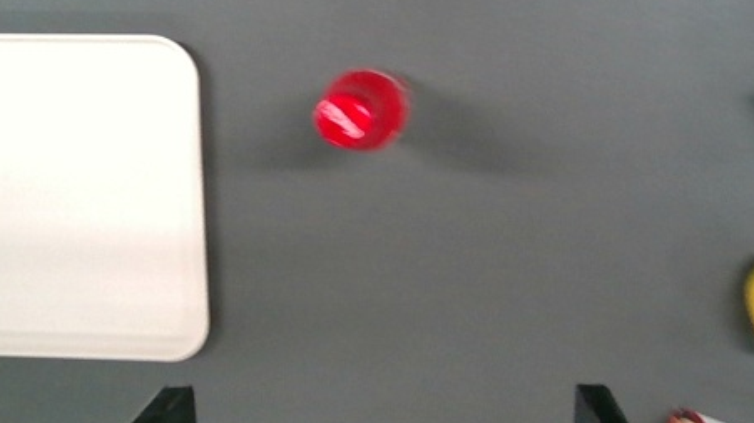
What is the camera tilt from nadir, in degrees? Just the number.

13

